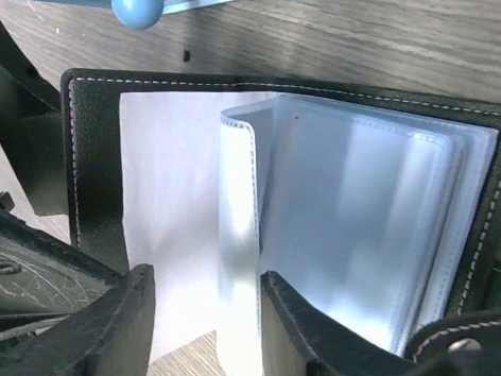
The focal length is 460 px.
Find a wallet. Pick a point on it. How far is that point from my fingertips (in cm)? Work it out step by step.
Where the fingertips would meet: pixel (205, 274), depth ~ 14.9 cm
Wallet: pixel (335, 184), depth ~ 14.8 cm
Forward = object depth - fingertip depth = 14.8 - 14.9 = -0.1 cm
Right of the fingertips ~ 4.2 cm
Down from the fingertips ~ -2.9 cm
Straight-line distance = sqrt(forward**2 + right**2 + down**2) = sqrt((-0.1)**2 + 4.2**2 + (-2.9)**2) = 5.1 cm
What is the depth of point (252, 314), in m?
0.164
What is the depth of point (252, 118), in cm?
15.0
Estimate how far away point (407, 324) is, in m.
0.140
